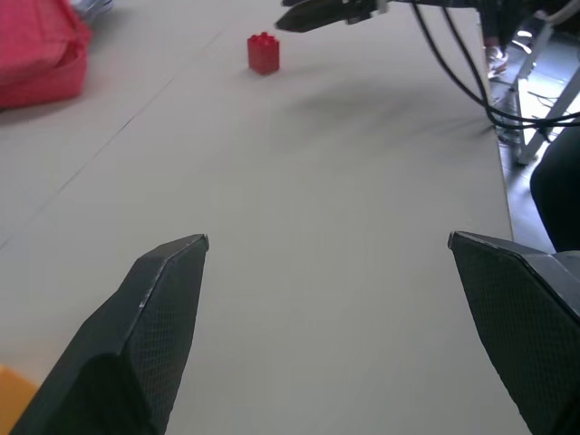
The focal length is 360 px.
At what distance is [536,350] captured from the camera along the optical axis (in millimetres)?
66

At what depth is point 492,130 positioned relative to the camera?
35.9cm

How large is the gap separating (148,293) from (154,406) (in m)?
0.020

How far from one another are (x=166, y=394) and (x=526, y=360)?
0.070m

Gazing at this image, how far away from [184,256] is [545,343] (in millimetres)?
74

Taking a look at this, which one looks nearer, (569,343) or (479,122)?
(569,343)

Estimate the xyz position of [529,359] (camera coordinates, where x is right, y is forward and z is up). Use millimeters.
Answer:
(46, 68, -27)

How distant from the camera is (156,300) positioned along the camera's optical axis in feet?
0.217

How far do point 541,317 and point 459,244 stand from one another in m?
0.033

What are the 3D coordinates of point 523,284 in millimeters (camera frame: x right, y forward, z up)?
(46, 70, -13)

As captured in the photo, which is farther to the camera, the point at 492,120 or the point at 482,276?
the point at 492,120

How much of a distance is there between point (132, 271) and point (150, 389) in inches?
0.91

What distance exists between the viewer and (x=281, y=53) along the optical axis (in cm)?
47.0

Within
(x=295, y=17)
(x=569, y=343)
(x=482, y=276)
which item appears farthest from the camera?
(x=295, y=17)

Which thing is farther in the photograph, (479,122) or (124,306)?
(479,122)

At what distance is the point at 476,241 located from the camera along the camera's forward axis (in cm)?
8.8

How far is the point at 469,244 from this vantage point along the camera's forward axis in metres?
0.091

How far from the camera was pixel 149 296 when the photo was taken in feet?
0.212

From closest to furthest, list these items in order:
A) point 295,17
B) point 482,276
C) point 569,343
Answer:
1. point 569,343
2. point 482,276
3. point 295,17

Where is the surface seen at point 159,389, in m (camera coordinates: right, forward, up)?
(-0.024, 0.065, -0.031)

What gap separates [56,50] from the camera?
38.4 cm

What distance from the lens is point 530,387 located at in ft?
0.222
